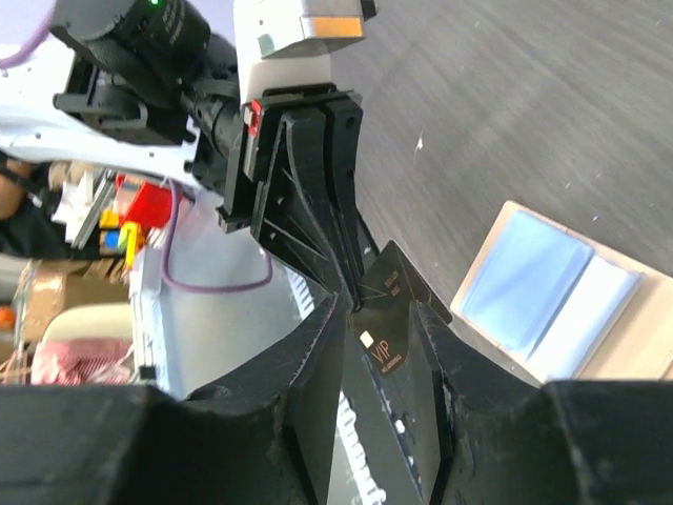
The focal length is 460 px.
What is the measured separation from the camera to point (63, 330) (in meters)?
1.54

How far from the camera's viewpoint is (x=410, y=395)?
1.303 feet

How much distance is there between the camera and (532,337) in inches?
12.41

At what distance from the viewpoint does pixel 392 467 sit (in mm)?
393

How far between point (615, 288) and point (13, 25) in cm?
73.3

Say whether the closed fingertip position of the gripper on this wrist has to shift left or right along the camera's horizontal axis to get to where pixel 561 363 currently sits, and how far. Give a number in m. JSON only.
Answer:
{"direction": "right", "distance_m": 0.142}

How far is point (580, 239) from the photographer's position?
12.23 inches

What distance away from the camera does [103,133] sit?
353 mm

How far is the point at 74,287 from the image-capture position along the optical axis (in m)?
2.97

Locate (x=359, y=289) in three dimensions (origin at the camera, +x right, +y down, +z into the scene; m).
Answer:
(0.014, 0.023, 0.276)

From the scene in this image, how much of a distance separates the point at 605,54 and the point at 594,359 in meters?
0.23

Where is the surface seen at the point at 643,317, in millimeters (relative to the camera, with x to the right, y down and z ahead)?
(195, 41, 269)

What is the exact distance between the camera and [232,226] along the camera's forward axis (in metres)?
0.29

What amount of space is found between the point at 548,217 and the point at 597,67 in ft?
0.40

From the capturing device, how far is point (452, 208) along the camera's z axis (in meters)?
0.41

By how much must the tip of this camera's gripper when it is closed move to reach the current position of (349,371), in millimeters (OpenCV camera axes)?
(2, 103, 309)

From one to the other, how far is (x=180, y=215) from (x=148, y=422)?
0.89 meters

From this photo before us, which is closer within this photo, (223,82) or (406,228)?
(223,82)

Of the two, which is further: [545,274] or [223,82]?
[545,274]

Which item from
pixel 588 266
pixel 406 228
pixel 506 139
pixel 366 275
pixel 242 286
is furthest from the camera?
pixel 242 286

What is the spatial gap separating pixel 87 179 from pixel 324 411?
1421 mm

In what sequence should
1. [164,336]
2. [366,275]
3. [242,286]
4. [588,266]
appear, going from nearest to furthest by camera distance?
[366,275]
[588,266]
[242,286]
[164,336]

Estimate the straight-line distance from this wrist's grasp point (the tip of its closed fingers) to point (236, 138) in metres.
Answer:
0.15

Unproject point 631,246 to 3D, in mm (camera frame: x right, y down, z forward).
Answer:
(197, -4, 284)

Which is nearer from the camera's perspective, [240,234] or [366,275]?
[366,275]

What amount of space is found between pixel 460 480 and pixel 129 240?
1046 millimetres

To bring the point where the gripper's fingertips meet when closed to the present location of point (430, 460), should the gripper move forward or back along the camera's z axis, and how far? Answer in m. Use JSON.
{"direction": "back", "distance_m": 0.059}
